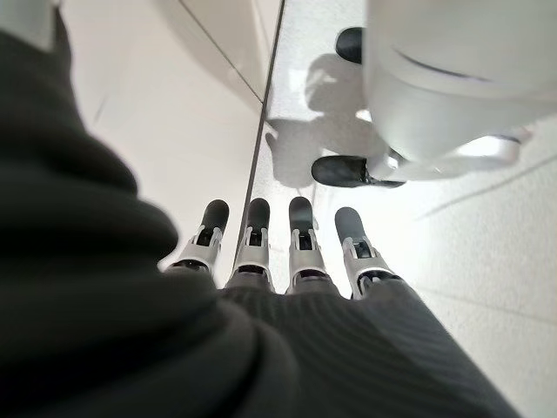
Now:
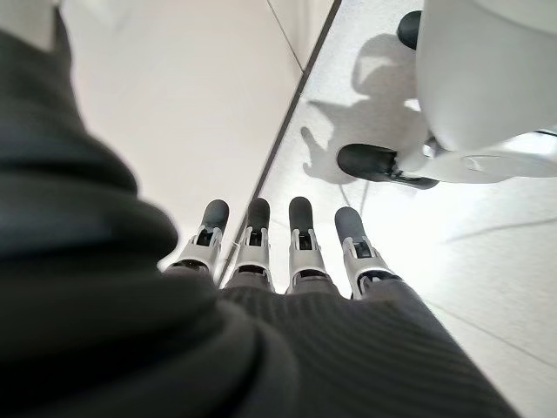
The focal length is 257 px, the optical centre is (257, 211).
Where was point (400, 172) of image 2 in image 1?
[372, 178]
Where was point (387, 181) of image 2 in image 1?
[361, 186]
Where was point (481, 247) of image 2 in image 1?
[460, 225]
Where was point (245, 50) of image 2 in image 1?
[210, 99]
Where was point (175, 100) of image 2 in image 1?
[157, 162]
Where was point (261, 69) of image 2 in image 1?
[226, 110]
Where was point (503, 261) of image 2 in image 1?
[482, 233]
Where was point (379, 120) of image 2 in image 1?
[340, 131]
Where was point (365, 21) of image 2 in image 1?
[306, 45]
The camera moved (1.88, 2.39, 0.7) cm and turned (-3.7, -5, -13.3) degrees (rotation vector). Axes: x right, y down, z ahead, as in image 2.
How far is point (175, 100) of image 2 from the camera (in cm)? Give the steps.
Same point in image 1: (157, 162)
Lens distortion: small
Corrected for the turn = (157, 162) rotated by (3.7, 5, 13.3) degrees = (196, 127)
Parallax in y = 127 − 100 = 27 px
Pixels from centre = 127 − 211 = -84 px
Depth = (focal length × move down − pixels from centre × move ahead) / parallax = (257 × 2.39 − (-84) × 0.7) / 27 = (614.23 − (-58.8)) / 27 = 673.03 / 27 = 24.9 cm
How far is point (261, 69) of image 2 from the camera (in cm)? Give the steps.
Same point in image 1: (226, 110)
Lens distortion: small
Corrected for the turn = (226, 110) rotated by (3.7, 5, 13.3) degrees = (274, 89)
Parallax in y = 89 − 69 = 20 px
Pixels from centre = 89 − 211 = -122 px
Depth = (focal length × move down − pixels from centre × move ahead) / parallax = (257 × 2.39 − (-122) × 0.7) / 20 = (614.23 − (-85.4)) / 20 = 699.63 / 20 = 35.0 cm
